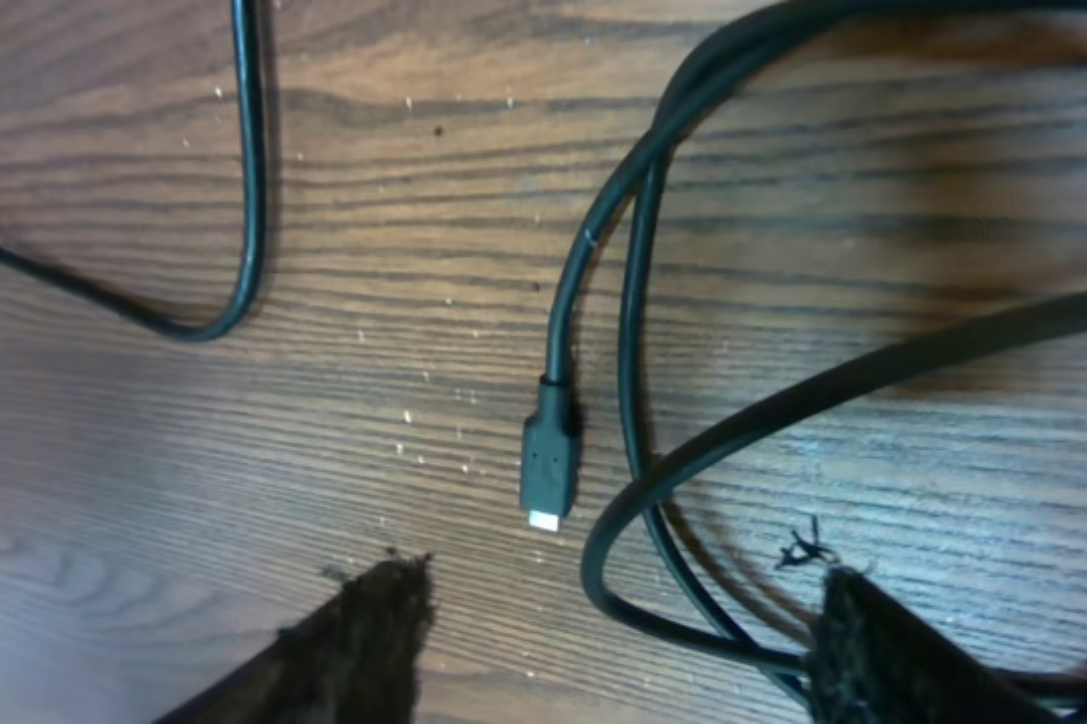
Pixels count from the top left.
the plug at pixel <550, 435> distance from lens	14.3 centimetres.
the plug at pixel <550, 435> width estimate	1.3 centimetres.
